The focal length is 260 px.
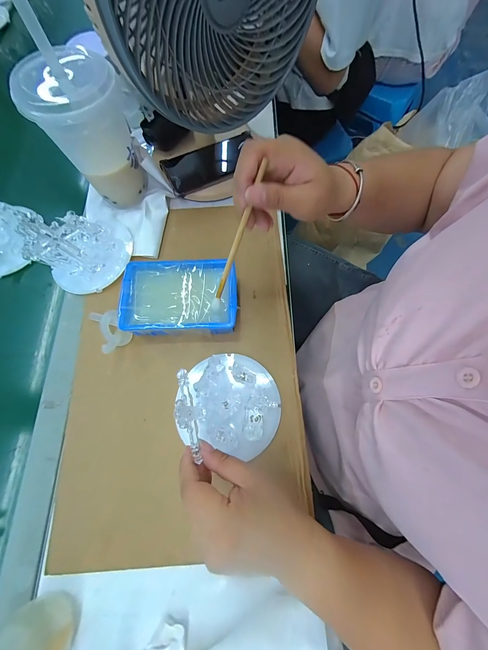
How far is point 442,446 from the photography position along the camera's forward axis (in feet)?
0.59

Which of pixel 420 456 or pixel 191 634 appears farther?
pixel 191 634

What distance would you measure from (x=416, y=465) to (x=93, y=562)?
0.34 m

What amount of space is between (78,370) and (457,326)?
1.378 ft

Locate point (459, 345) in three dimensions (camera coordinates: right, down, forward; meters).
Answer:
(0.161, 0.015, 0.190)

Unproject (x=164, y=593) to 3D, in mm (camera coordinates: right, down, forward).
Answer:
(-85, 286, 283)

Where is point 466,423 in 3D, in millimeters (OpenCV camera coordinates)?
(152, 67, 175)

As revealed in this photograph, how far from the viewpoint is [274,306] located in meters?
0.38

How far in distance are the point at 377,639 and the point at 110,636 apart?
264 mm

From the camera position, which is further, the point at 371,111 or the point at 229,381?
the point at 371,111

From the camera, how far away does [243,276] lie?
385 millimetres

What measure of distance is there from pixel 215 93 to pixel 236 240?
0.18m

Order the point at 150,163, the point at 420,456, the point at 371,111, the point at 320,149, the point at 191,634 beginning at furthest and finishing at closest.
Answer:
the point at 371,111 → the point at 320,149 → the point at 150,163 → the point at 191,634 → the point at 420,456

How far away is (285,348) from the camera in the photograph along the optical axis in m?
0.35

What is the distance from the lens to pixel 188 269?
339 mm

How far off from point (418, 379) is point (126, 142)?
1.479 ft

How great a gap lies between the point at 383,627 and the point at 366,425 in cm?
15.5

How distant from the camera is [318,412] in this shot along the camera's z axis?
40.0 cm

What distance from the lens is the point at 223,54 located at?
257 mm

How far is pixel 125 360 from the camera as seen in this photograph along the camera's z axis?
359 millimetres

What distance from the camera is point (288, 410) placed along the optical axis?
33.1 cm

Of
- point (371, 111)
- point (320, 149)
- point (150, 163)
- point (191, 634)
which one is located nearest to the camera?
point (191, 634)

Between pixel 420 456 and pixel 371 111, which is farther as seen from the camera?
pixel 371 111
